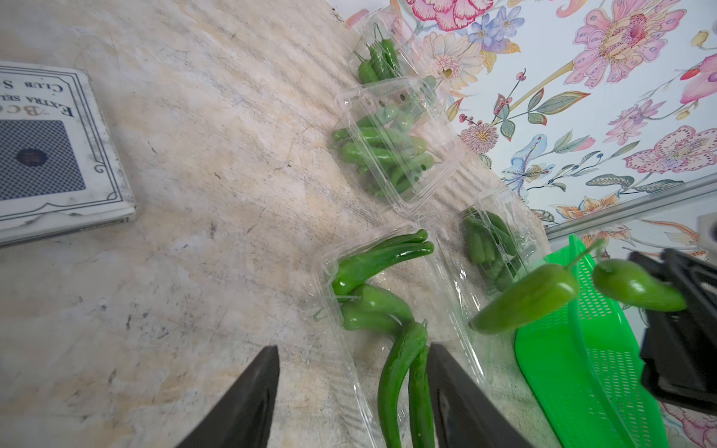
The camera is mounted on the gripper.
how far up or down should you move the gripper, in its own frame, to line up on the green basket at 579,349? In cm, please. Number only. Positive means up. -18
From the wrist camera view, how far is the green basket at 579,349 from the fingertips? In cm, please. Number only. 36
